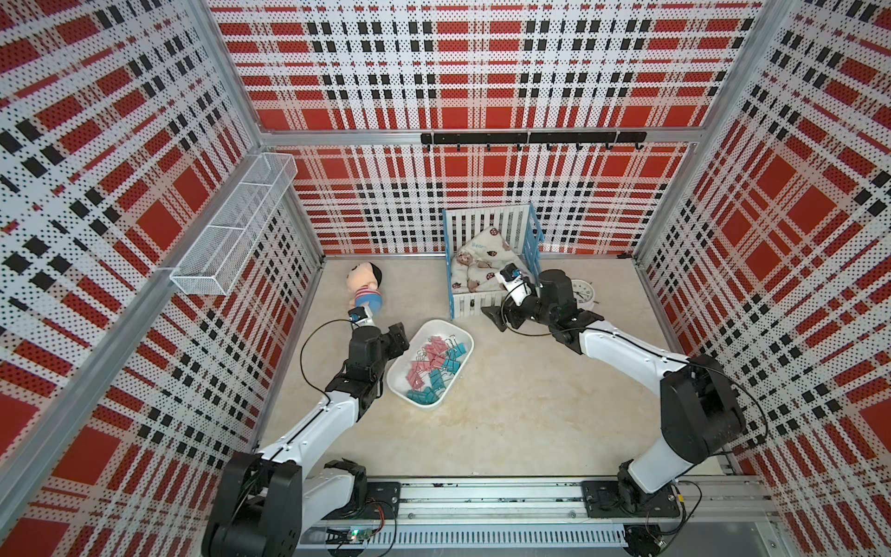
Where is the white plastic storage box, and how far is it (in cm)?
(425, 374), 93.5 cm
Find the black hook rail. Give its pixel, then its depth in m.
(607, 138), 0.904 m
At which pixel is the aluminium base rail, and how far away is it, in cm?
(404, 514), 73.4 cm
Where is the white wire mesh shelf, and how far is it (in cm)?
(210, 267), 69.4 cm
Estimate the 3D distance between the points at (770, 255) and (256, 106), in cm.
126.1
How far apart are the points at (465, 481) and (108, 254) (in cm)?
79.7
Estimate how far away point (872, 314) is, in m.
0.56
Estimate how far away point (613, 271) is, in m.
1.21
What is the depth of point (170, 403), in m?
0.65
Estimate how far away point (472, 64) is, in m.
0.80
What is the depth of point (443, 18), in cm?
73.2
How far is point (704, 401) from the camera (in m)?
0.49
